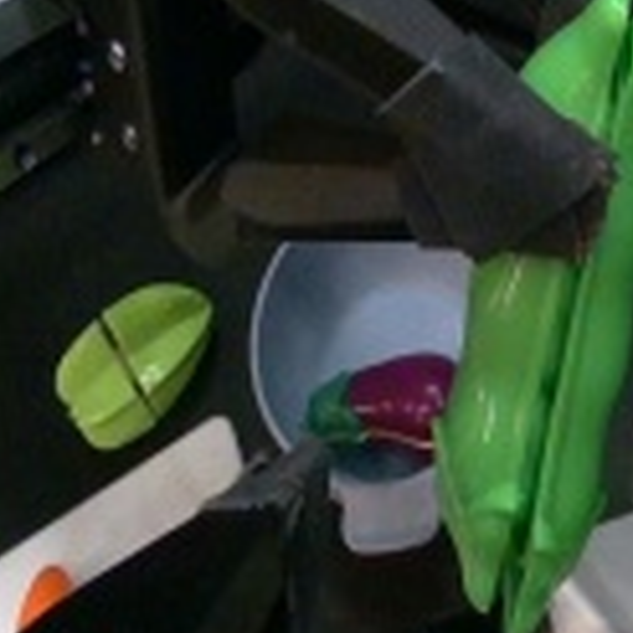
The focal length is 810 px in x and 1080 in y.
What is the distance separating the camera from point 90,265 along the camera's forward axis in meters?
0.422

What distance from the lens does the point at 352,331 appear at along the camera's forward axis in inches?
13.91

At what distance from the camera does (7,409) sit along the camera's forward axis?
39.5 cm

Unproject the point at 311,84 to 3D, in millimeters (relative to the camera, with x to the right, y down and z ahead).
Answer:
(-1, -91, 435)

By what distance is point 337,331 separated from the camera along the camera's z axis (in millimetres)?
353

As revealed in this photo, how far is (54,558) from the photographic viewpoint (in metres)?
0.351

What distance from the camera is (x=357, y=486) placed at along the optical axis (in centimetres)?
31.1

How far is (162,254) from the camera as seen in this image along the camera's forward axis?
412 millimetres

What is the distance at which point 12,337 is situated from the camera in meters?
0.414

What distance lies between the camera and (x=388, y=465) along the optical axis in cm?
31.5

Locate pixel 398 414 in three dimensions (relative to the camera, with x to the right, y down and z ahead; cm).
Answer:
(3.1, 2.7, 30.0)
